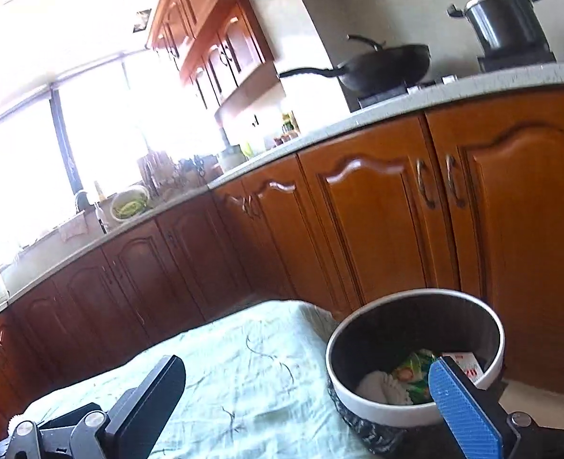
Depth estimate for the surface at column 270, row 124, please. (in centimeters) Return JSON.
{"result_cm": 190.4}
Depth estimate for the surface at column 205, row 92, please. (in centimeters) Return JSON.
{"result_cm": 184.1}
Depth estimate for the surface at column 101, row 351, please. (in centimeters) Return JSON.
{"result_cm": 132.5}
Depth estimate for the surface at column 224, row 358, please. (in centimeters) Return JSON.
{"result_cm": 43.5}
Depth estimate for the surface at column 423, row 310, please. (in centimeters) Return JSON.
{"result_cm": 35.0}
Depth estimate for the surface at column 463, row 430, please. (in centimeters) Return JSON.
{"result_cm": 6.2}
